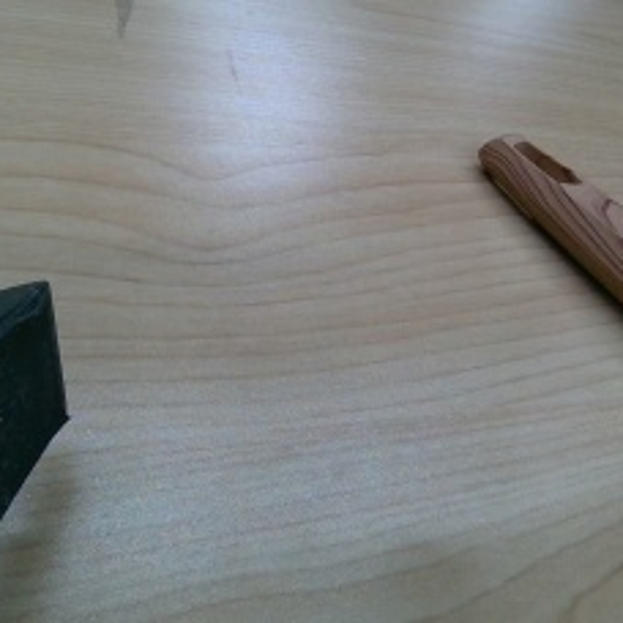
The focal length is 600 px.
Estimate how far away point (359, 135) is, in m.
0.185
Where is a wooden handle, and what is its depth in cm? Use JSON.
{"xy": [591, 225], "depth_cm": 16.4}
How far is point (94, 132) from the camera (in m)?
0.160
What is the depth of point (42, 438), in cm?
8.6
